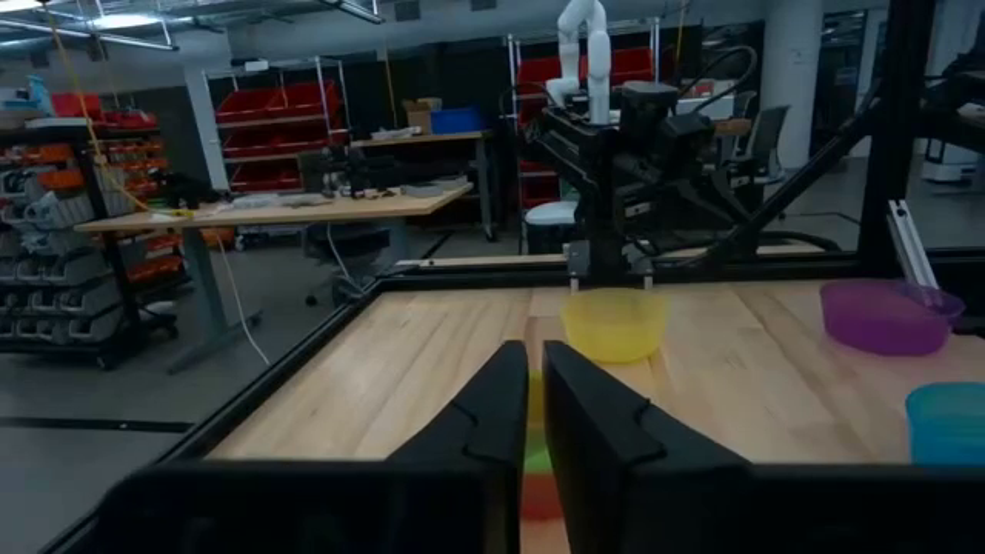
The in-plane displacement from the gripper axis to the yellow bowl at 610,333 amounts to 111 millimeters to the right and 178 millimeters down.
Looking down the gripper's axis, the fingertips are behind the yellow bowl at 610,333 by 386 millimeters.
